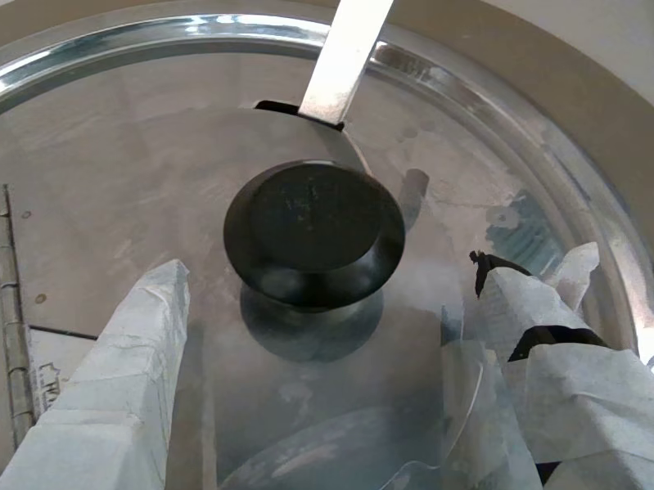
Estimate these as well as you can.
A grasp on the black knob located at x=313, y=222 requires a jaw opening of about 4.3 centimeters.
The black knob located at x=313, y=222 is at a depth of 12.4 centimeters.
